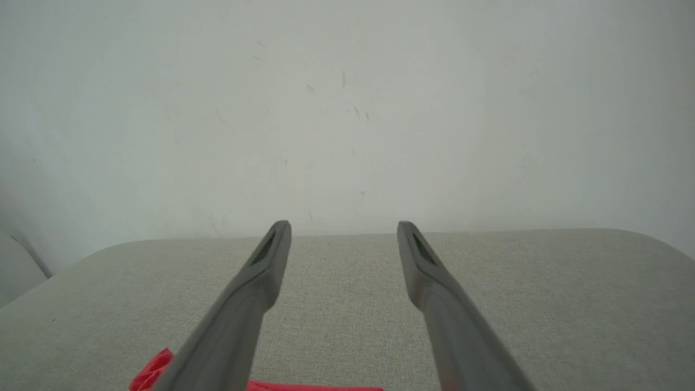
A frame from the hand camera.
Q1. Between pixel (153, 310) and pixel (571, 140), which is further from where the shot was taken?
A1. Pixel (571, 140)

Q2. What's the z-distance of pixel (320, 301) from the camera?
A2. 31.6 cm

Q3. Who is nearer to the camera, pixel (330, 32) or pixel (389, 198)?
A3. Pixel (330, 32)

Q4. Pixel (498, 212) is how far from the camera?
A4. 53.3 cm

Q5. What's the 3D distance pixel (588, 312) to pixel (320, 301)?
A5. 27.8 cm

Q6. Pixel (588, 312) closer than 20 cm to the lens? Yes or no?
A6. No

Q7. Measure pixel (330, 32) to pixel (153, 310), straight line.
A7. 48.6 cm

